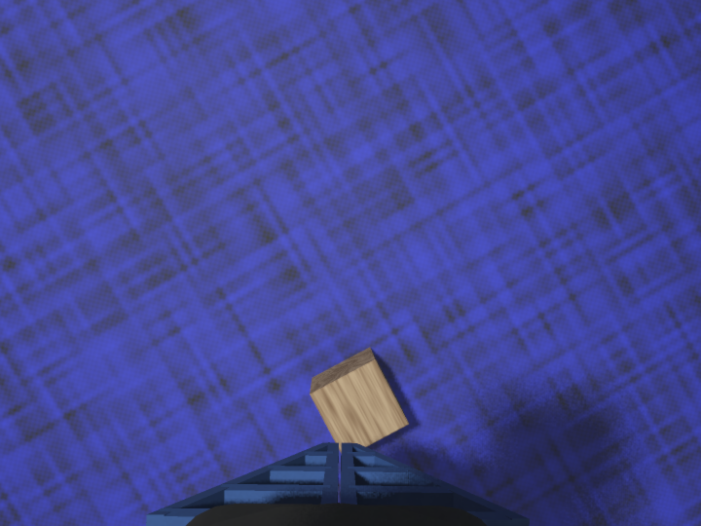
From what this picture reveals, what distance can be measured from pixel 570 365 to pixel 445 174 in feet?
0.35

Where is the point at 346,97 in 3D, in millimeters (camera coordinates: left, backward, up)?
(2, -254, 75)

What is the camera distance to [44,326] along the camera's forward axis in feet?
0.82

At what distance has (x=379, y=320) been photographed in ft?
0.84

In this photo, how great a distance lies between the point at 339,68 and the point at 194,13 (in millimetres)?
70

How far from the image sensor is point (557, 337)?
0.26 m

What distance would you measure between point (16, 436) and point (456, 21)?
27.5cm

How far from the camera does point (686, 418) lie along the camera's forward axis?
263 millimetres

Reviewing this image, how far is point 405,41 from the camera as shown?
25.4 cm

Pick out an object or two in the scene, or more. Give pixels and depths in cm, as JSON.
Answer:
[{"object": "cube", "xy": [357, 400], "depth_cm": 22.6}]

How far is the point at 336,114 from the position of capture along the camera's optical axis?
0.25 metres

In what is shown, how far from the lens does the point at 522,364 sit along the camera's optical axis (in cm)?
25.9

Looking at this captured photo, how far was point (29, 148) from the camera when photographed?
249 millimetres

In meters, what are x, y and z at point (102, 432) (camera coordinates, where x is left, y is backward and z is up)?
(0.113, -0.253, -0.077)

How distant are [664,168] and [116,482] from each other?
29.1 centimetres
